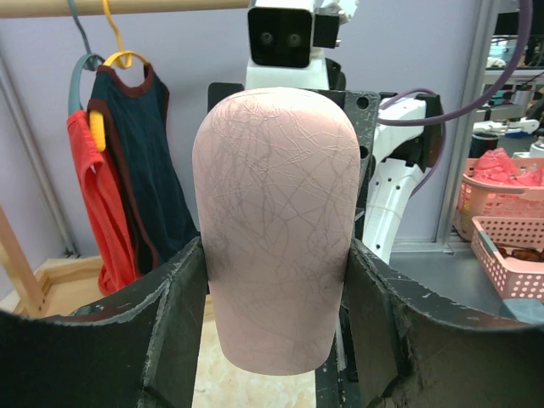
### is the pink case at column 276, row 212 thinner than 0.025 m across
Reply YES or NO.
NO

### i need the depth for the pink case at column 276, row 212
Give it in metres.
about 0.113 m

